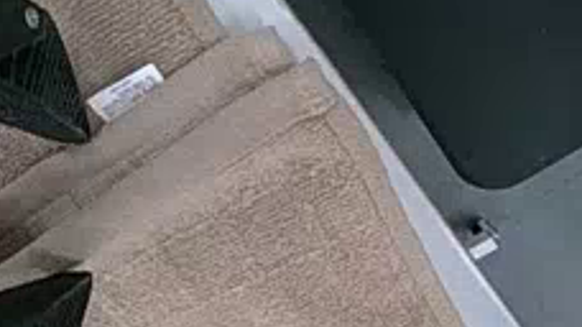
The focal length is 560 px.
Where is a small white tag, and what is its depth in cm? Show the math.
Location: (116, 98)
Edge pixels: (97, 112), (156, 72)
Size in the image = √((156 − 97)² + (112 − 72)²) = 71 px
Real size ≈ 2.6 cm
Depth = focal length × real size ÷ size in the image = 560 × 2.6 ÷ 71 = 20.5 cm
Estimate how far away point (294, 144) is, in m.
0.191
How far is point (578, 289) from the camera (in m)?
1.216
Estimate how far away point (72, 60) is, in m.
0.185
